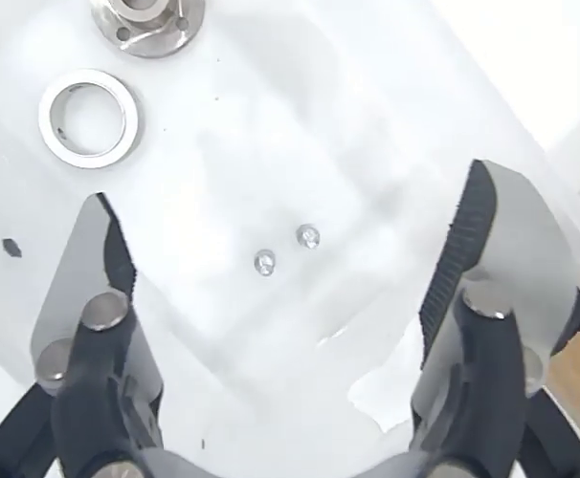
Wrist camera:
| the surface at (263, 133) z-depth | 10 inches |
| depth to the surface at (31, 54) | 9 inches |
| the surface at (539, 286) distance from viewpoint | 3 inches |
